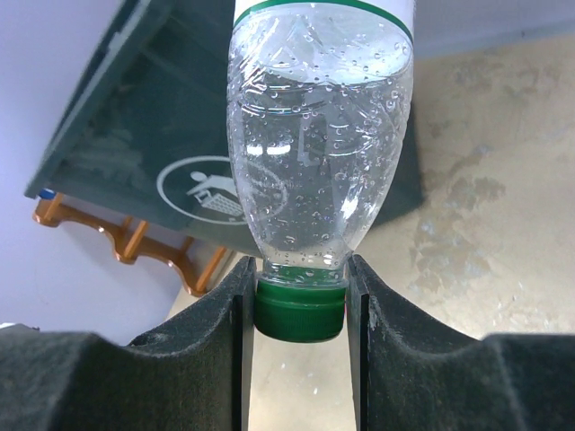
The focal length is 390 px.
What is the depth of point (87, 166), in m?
0.36
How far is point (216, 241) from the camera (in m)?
0.51
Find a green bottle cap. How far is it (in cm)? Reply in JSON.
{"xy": [297, 310], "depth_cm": 11.8}
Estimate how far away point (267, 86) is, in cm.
10.6
